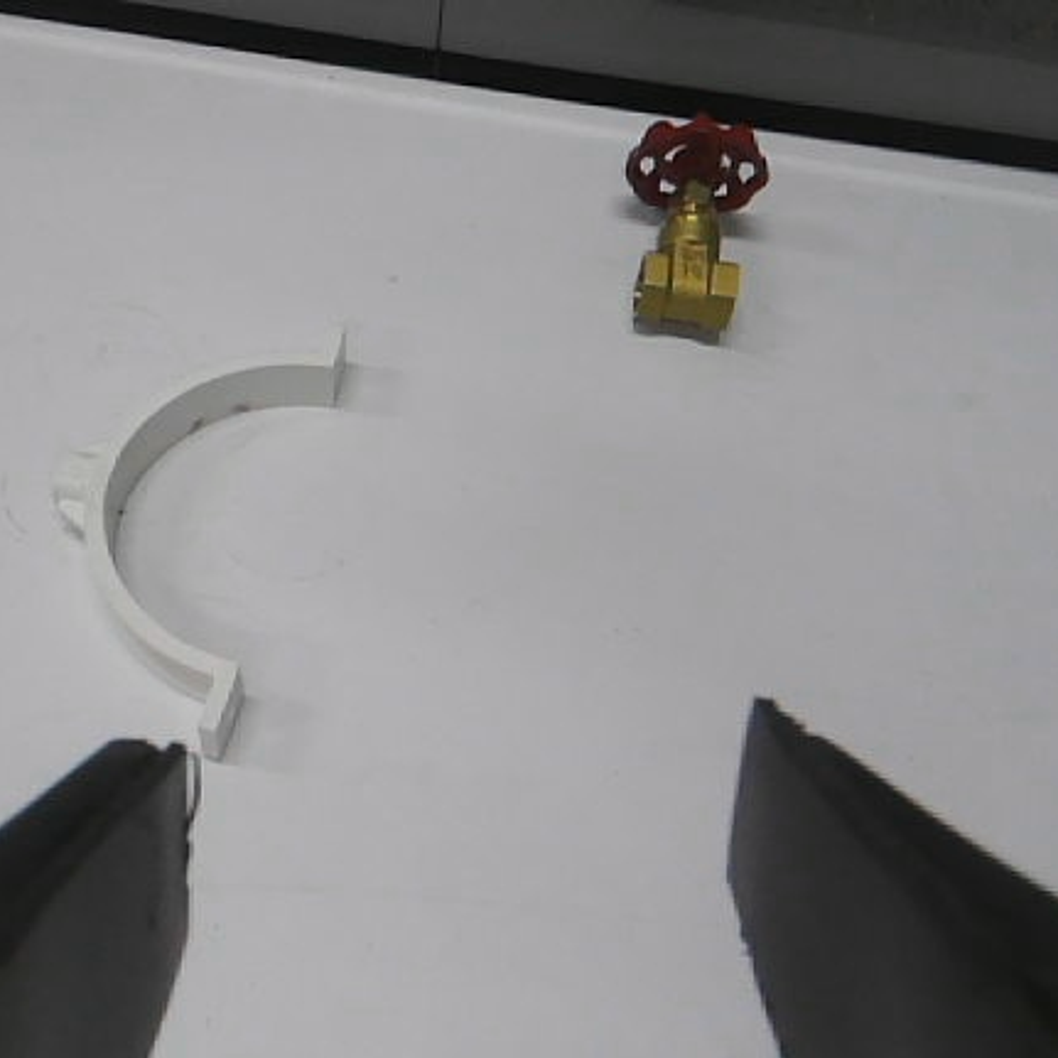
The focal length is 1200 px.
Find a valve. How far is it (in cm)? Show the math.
Location: (698, 170)
Opposite edges: (673, 322), (705, 116)
Size in the image = sqrt((705 - 673)^2 + (322 - 116)^2) = 208 px
Physical size: about 7.4 cm
Distance from the camera = focal length * physical size / size in the image = 1200 * 7.4 / 208 = 42.7 cm
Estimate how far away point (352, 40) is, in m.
0.52
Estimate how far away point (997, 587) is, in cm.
39.3
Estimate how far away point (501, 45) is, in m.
0.52
